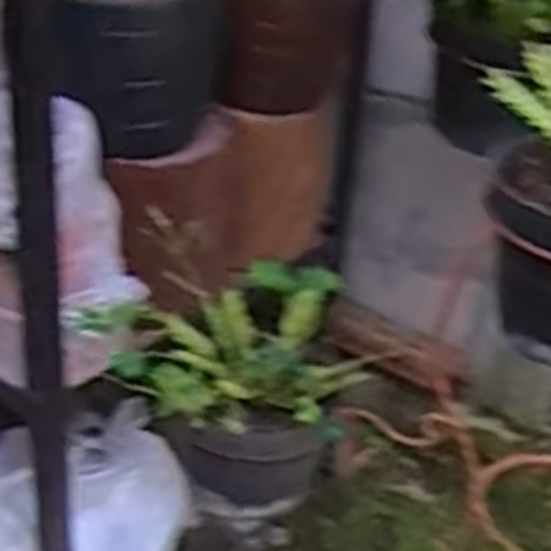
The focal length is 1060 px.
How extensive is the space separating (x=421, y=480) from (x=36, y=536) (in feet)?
1.794

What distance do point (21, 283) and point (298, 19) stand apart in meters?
0.376

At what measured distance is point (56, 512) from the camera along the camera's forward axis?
3.849 ft

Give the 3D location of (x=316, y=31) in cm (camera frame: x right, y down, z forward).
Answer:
(4.4, -25.1, 111.1)

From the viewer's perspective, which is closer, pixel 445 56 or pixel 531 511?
pixel 445 56

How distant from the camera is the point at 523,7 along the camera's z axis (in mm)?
1030

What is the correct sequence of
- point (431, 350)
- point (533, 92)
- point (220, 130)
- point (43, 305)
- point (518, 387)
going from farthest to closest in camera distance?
point (518, 387), point (431, 350), point (220, 130), point (43, 305), point (533, 92)

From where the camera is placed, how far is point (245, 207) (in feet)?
3.801

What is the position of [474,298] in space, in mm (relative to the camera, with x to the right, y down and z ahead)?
(256, 29, 1350)

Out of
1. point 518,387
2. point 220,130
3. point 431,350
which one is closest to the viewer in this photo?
point 220,130

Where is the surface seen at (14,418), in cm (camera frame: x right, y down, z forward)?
(-32.0, 17.6, 132.0)

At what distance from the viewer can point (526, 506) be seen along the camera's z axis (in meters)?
1.417

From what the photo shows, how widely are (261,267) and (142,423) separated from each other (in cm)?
42.8

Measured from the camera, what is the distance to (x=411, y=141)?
1.449m

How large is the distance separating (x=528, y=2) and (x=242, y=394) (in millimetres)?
465

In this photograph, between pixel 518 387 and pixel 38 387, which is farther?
pixel 518 387

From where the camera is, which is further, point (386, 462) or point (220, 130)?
point (386, 462)

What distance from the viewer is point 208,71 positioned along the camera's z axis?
1.065 metres

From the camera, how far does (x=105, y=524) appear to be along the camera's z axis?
118.3cm

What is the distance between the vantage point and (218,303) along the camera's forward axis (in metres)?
1.062

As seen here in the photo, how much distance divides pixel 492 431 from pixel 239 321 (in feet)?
1.790

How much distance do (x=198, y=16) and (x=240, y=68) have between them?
0.092 meters

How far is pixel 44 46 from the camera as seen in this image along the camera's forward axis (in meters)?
1.021
